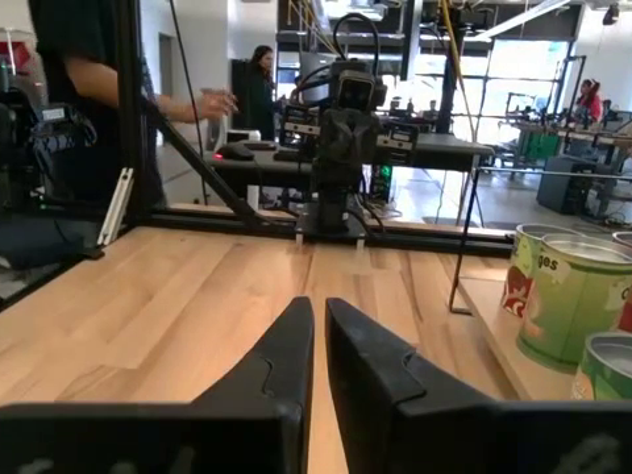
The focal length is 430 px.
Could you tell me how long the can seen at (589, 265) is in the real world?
11.1 cm
